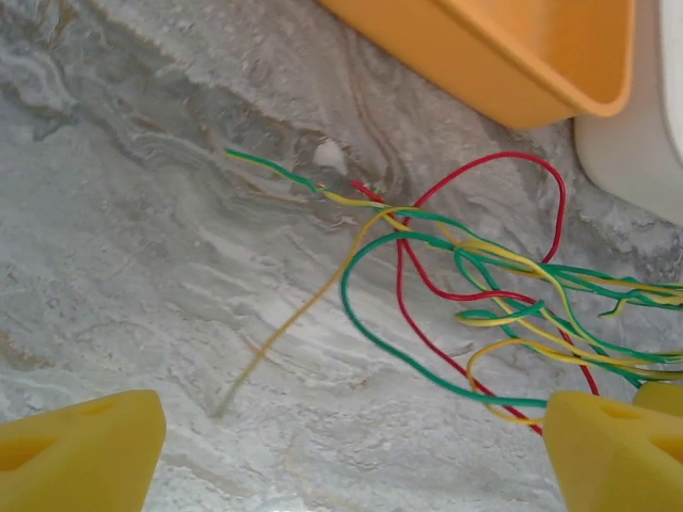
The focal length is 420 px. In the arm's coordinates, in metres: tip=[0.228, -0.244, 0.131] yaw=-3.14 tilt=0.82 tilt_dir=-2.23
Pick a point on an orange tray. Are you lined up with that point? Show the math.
Orange tray: pixel (502, 64)
Going straight down, the gripper lands at: (211, 370)
Gap right in the picture: about 0.132 m
Gap up in the picture: about 0.163 m
Picture right, in the arm's axes = (cos(yaw), sin(yaw)) = (cos(-3.14), sin(-3.14)) = (-1.000, -0.002)
Picture up, in the arm's axes = (-sin(yaw), cos(yaw)) = (0.002, -1.000)
Move = gap right * picture right + gap up * picture up = 0.132 * (-1.000, -0.002) + 0.163 * (0.002, -1.000) = (-0.132, -0.163) m
Goal = tip + move = (0.228, -0.244) + (-0.132, -0.163) = (0.096, -0.407) m
Length of the move = sqrt((-0.132)^2 + (-0.163)^2) = 0.210 m
Lined up (within 0.02 m)? 0.210 >= 0.02, so no
